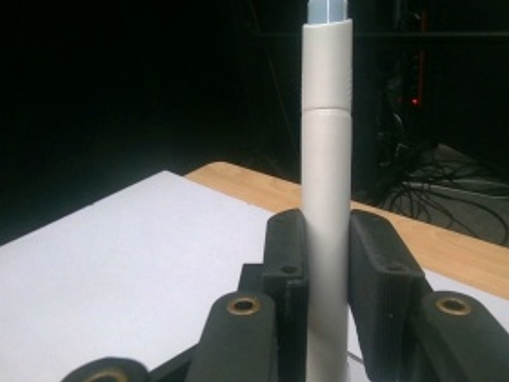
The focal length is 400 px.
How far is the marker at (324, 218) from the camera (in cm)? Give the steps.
Physical size ≈ 1.0 cm
Opposite edges: (306, 218), (348, 218)
Size in pixels = 348 - 306 = 42 px
Depth = focal length · physical size / size in pixels = 400 · 1.0 / 42 = 9.5 cm
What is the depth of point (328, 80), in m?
0.092
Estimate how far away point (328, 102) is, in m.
0.093
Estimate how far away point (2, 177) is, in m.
0.717
